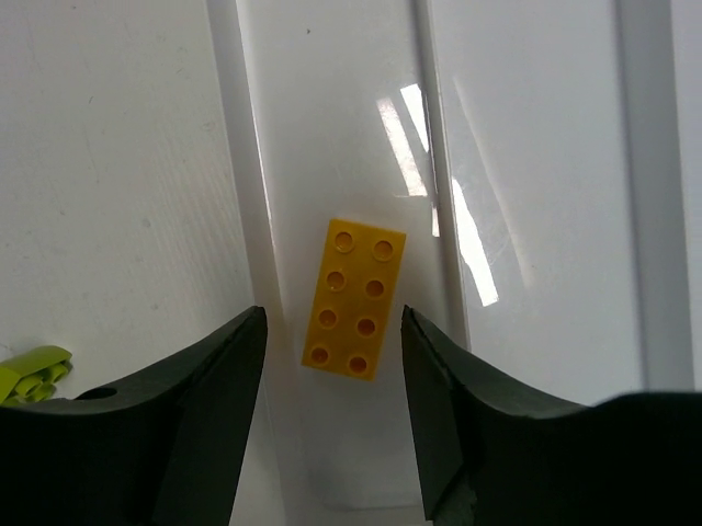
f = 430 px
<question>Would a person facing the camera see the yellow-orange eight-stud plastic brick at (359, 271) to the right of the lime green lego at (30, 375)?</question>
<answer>No</answer>
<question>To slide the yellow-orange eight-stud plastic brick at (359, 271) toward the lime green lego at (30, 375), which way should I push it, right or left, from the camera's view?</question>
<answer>Left</answer>
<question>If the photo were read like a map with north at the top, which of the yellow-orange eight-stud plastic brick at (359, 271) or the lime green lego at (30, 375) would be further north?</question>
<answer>The yellow-orange eight-stud plastic brick</answer>
